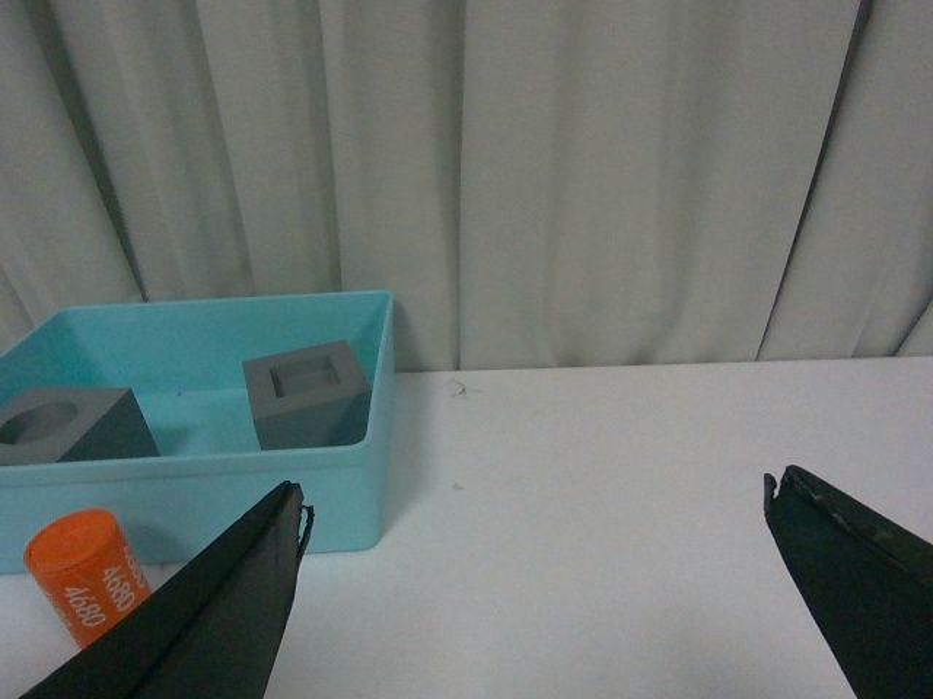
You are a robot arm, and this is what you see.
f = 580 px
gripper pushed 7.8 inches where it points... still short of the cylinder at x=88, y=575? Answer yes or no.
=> No.
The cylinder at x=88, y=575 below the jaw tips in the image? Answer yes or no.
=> Yes.
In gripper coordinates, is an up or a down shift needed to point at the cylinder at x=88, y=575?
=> Down.
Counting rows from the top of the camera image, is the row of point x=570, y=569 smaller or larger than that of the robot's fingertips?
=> Larger.
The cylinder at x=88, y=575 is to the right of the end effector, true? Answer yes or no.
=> No.
